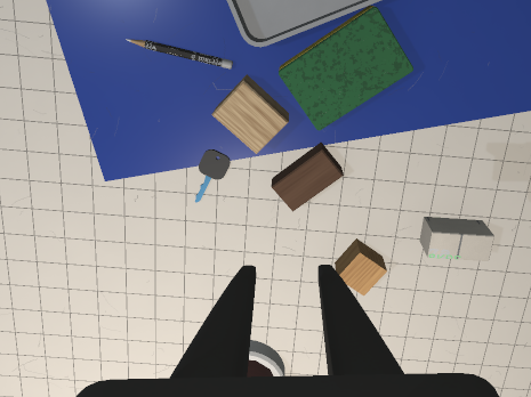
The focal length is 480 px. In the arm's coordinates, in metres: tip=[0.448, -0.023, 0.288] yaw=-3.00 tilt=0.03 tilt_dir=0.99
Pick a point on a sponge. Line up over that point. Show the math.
Sponge: pixel (345, 67)
Spot straight below the gripper: (292, 89)
Offset right in the picture: about 0.046 m
Offset up in the picture: about 0.025 m
Picture right, in the arm's axes = (cos(yaw), sin(yaw)) = (cos(-3.00), sin(-3.00)) = (-0.990, -0.141)
Picture up, in the arm's axes = (-sin(yaw), cos(yaw)) = (0.141, -0.990)
Move = offset right * picture right + offset up * picture up = 0.046 * (-0.990, -0.141) + 0.025 * (0.141, -0.990) = (-0.042, -0.031) m
Goal = tip + move = (0.448, -0.023) + (-0.042, -0.031) = (0.406, -0.054) m
Length of the move = sqrt((-0.042)^2 + (-0.031)^2) = 0.052 m
Lined up before the move (within 0.02 m)? 0.052 >= 0.02, so no
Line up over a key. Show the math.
Key: pixel (211, 168)
Spot straight below the gripper: (292, 89)
Offset right in the picture: about -0.080 m
Offset up in the picture: about -0.079 m
Picture right, in the arm's axes = (cos(yaw), sin(yaw)) = (cos(-3.00), sin(-3.00)) = (-0.990, -0.141)
Picture up, in the arm's axes = (-sin(yaw), cos(yaw)) = (0.141, -0.990)
Move = offset right * picture right + offset up * picture up = -0.080 * (-0.990, -0.141) + (-0.079) * (0.141, -0.990) = (0.068, 0.089) m
Goal = tip + move = (0.448, -0.023) + (0.068, 0.089) = (0.516, 0.066) m
Length of the move = sqrt(0.068^2 + 0.089^2) = 0.112 m
Lined up before the move (within 0.02 m)? 0.112 >= 0.02, so no
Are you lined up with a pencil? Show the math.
Pencil: pixel (183, 53)
Spot straight below the gripper: (292, 89)
Offset right in the picture: about -0.098 m
Offset up in the picture: about 0.034 m
Picture right, in the arm's axes = (cos(yaw), sin(yaw)) = (cos(-3.00), sin(-3.00)) = (-0.990, -0.141)
Picture up, in the arm's axes = (-sin(yaw), cos(yaw)) = (0.141, -0.990)
Move = offset right * picture right + offset up * picture up = -0.098 * (-0.990, -0.141) + 0.034 * (0.141, -0.990) = (0.102, -0.020) m
Goal = tip + move = (0.448, -0.023) + (0.102, -0.020) = (0.550, -0.043) m
Length of the move = sqrt(0.102^2 + (-0.020)^2) = 0.104 m
Lined up (within 0.02 m)? 0.104 >= 0.02, so no
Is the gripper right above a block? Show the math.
Block: pixel (251, 114)
Spot straight below the gripper: (292, 89)
Offset right in the picture: about -0.036 m
Offset up in the picture: about -0.016 m
Picture right, in the arm's axes = (cos(yaw), sin(yaw)) = (cos(-3.00), sin(-3.00)) = (-0.990, -0.141)
Picture up, in the arm's axes = (-sin(yaw), cos(yaw)) = (0.141, -0.990)
Move = offset right * picture right + offset up * picture up = -0.036 * (-0.990, -0.141) + (-0.016) * (0.141, -0.990) = (0.033, 0.021) m
Goal = tip + move = (0.448, -0.023) + (0.033, 0.021) = (0.481, -0.002) m
Length of the move = sqrt(0.033^2 + 0.021^2) = 0.039 m
Lined up (within 0.02 m)? 0.039 >= 0.02, so no
